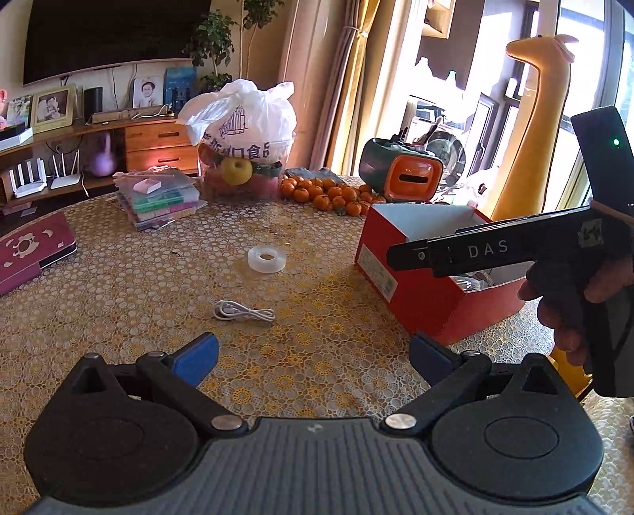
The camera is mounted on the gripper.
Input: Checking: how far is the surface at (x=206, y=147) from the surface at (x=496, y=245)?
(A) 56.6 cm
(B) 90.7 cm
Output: (A)
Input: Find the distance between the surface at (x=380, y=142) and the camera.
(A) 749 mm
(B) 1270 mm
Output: (A)
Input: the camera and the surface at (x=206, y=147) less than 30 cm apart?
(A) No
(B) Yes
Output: (A)
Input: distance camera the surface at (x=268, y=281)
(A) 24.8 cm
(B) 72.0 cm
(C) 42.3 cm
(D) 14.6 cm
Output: (C)
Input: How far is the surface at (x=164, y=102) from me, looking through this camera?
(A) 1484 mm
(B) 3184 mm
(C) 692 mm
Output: (A)
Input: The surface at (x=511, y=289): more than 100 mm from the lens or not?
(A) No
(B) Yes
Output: (B)
